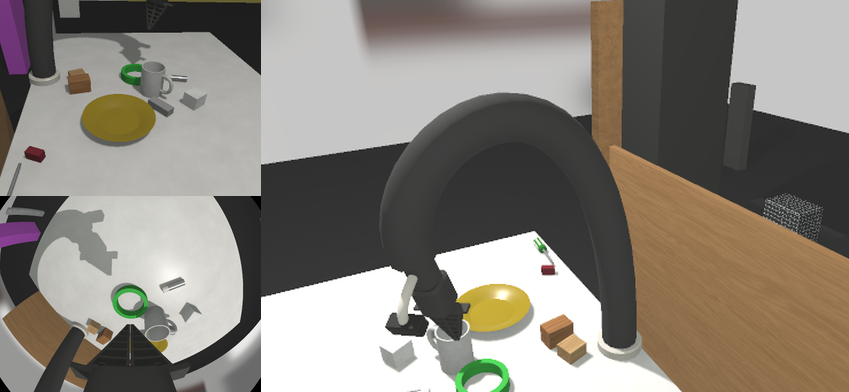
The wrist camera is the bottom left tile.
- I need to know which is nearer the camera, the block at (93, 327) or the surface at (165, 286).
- The surface at (165, 286)
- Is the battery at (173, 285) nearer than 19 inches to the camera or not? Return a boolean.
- True
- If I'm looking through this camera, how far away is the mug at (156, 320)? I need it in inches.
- Approx. 8.9 inches
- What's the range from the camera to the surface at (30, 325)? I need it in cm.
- Approx. 33.7 centimeters
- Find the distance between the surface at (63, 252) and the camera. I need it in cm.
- Approx. 23.0 centimeters
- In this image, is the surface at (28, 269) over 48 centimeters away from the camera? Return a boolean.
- True
